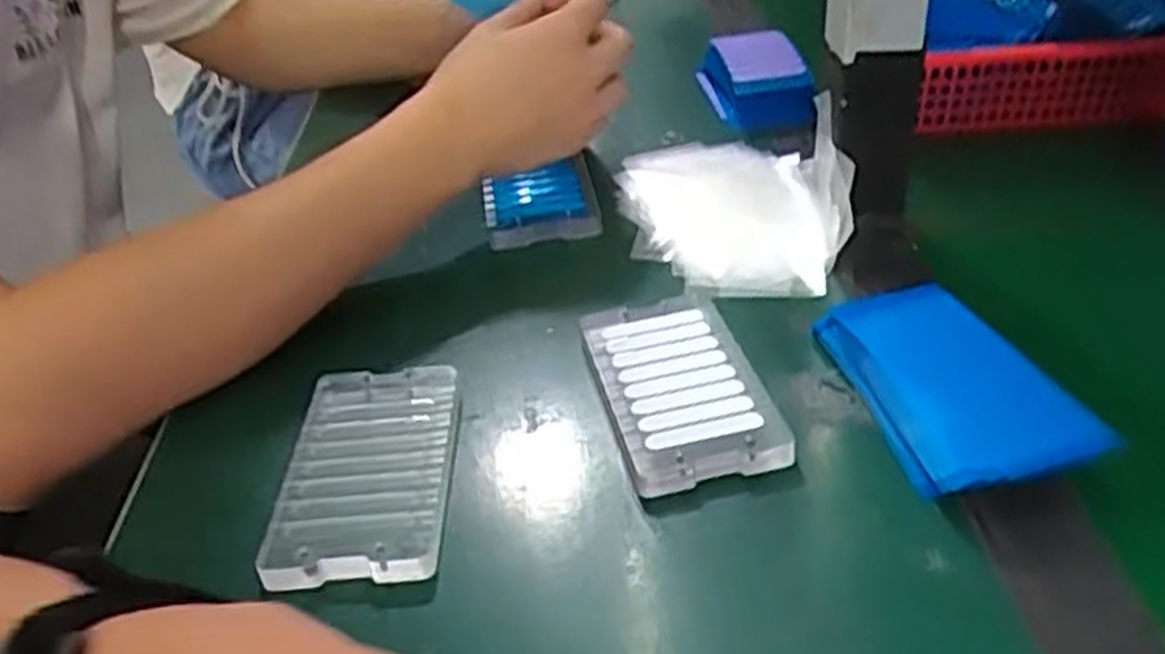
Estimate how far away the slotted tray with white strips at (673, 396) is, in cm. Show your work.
Edge pixels: (657, 301), (720, 478)
True size ≈ 8.6 cm
Apparent size = sqrt((720 - 657)^2 + (478 - 301)^2) = 188 px
Focal length ≈ 990 px
Depth = focal length * true size / apparent size = 990 * 8.6 / 188 = 45.3 cm
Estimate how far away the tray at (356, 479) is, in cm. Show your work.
Edge pixels: (356, 371), (356, 580)
True size ≈ 8.9 cm
Apparent size = 580 - 371 = 209 px
Depth = focal length * true size / apparent size = 990 * 8.9 / 209 = 42.2 cm
